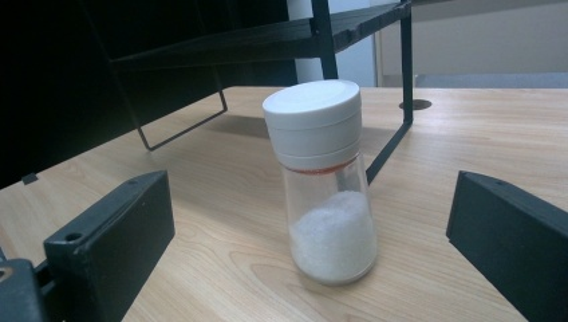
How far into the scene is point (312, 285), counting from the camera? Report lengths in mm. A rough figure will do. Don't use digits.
Two hundred nineteen millimetres.
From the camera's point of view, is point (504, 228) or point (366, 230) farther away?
Point (366, 230).
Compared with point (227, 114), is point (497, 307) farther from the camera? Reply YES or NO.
NO.
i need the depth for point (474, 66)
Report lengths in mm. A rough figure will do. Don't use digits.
One thousand three hundred twenty-one millimetres.
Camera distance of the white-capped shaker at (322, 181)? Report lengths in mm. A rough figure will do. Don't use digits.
One hundred seventy-four millimetres.
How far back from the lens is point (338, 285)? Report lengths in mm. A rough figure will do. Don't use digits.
Two hundred ten millimetres.
